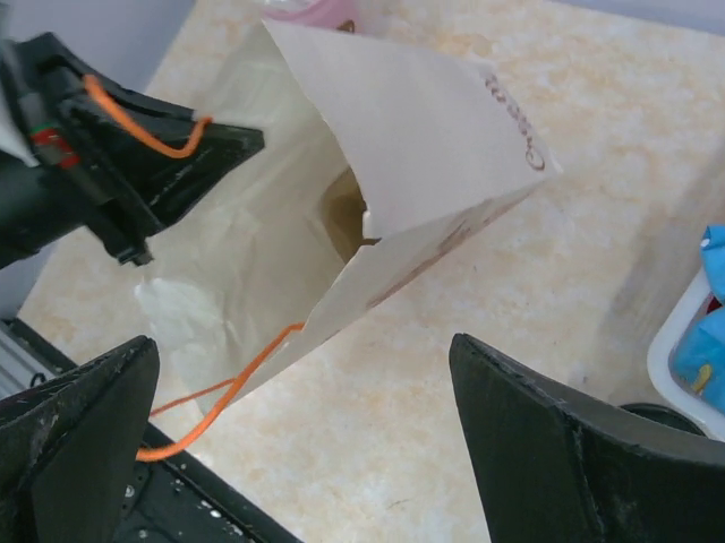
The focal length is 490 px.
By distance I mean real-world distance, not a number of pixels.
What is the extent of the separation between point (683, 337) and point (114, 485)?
1.486 feet

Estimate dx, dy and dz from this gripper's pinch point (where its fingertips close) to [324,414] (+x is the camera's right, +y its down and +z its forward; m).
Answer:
(-0.027, 0.145, 0.417)

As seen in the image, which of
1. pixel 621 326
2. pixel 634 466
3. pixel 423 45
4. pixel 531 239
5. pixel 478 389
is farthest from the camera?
pixel 423 45

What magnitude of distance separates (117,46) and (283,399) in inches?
23.96

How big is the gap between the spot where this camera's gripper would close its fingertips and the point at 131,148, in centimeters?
14.1

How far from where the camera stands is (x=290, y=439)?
1.859 ft

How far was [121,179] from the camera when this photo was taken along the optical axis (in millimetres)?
219

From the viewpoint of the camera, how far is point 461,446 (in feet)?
1.72

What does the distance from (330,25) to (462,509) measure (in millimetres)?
540

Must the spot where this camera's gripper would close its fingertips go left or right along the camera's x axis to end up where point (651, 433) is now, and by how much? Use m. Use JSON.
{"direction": "right", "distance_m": 0.064}

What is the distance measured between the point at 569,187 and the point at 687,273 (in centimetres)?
14.2

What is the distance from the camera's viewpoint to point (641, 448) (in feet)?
0.23

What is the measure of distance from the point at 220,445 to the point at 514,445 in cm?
55.1

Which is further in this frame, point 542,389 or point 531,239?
point 531,239

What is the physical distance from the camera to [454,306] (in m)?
0.56

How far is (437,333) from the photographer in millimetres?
558

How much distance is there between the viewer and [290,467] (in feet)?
1.83

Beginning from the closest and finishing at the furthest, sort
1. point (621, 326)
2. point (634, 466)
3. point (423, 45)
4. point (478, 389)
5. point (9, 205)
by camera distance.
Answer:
point (634, 466), point (478, 389), point (9, 205), point (621, 326), point (423, 45)

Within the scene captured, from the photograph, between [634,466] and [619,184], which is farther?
[619,184]

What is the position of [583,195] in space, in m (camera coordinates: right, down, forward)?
(0.240, -0.083, 0.557)

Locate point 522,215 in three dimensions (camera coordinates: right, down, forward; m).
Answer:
(0.178, -0.063, 0.567)

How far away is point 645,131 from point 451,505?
450 mm

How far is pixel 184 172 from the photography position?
10.15 inches

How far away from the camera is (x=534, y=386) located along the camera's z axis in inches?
4.09

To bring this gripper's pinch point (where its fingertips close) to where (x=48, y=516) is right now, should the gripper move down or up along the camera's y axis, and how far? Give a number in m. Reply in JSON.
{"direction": "down", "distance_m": 0.022}

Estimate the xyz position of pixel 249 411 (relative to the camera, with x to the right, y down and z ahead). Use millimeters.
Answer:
(-138, 171, 586)

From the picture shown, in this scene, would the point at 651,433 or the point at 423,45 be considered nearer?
the point at 651,433
